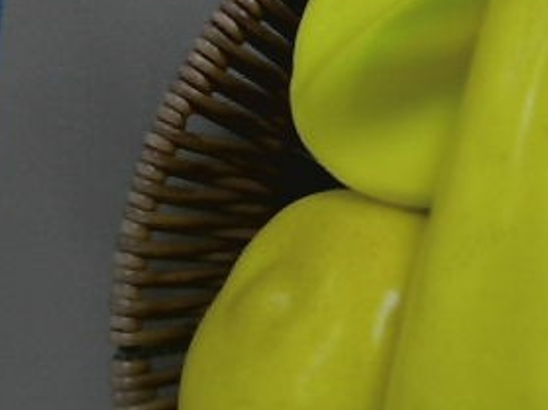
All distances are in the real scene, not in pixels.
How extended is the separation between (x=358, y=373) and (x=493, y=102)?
0.06 metres

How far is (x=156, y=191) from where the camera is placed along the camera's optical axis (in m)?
0.20

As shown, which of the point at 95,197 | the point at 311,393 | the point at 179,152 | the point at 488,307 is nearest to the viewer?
the point at 488,307

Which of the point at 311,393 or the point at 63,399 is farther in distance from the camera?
the point at 63,399

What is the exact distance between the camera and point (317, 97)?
0.582 ft

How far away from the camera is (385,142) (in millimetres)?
170

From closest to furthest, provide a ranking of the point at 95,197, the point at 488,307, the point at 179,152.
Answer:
1. the point at 488,307
2. the point at 179,152
3. the point at 95,197

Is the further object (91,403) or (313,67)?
(91,403)

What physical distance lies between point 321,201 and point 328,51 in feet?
0.10

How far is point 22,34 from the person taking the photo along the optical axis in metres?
0.24

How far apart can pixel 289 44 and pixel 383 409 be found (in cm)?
8.6

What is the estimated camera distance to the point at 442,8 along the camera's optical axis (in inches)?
6.27

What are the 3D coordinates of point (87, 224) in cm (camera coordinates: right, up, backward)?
(-4.8, -0.5, -24.3)

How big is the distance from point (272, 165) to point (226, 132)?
0.01 m

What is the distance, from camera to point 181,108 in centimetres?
19.6

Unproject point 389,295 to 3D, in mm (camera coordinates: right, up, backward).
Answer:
(21, -16, -163)

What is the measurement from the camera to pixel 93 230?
0.798 feet

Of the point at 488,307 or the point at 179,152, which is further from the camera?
the point at 179,152

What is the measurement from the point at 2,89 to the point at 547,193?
0.17m

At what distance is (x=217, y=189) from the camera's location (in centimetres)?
20.8

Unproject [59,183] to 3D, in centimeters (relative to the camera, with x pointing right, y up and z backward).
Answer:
(-5.5, 0.6, -24.4)

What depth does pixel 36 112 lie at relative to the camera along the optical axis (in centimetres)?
24.4

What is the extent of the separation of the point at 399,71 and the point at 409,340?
5.3cm
